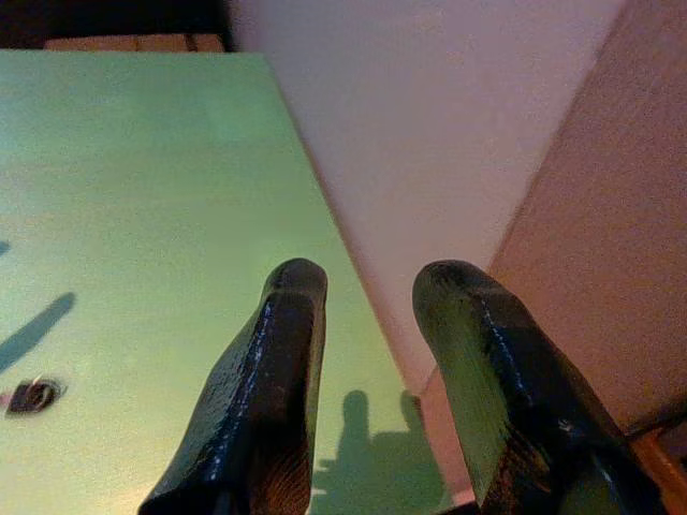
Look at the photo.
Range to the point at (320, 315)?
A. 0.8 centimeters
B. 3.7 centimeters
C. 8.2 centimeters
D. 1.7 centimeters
C
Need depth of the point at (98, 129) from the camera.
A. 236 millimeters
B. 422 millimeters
B
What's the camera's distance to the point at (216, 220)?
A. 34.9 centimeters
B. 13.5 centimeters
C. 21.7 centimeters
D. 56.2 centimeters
A
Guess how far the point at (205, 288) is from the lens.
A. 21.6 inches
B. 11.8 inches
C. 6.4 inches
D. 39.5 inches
B
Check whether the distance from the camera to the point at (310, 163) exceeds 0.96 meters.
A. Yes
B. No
B
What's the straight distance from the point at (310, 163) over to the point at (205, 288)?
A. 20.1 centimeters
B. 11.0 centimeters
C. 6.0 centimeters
A
